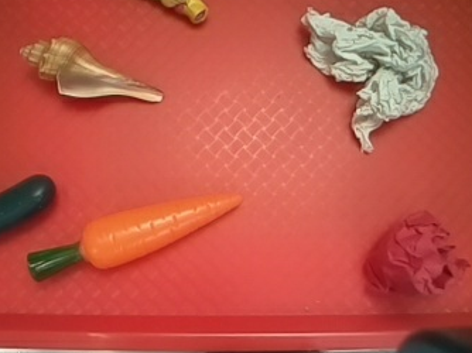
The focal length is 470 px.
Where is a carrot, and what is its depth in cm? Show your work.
Pixel: (119, 239)
Endpoints: (30, 268), (240, 198)
Span in pixels = sqrt((240 - 30)^2 + (268 - 198)^2) = 221 px
Actual span ≈ 12.7 cm
Distance = focal length * actual span / span in pixels = 470 * 12.7 / 221 = 27.0 cm
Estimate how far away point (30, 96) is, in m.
0.288
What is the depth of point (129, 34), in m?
0.290
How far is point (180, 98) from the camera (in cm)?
28.8
